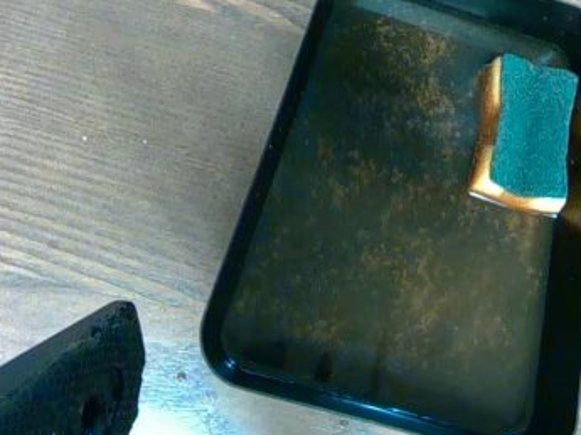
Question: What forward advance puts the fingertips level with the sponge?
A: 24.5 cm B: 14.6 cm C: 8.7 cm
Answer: A

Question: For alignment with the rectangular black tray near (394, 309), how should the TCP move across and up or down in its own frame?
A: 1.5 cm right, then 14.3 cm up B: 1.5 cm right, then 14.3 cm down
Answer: B

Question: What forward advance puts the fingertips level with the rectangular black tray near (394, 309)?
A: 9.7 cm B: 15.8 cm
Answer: B

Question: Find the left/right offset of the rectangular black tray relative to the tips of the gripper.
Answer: 1.5 cm right.

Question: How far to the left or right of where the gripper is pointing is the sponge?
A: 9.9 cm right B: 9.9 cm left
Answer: A

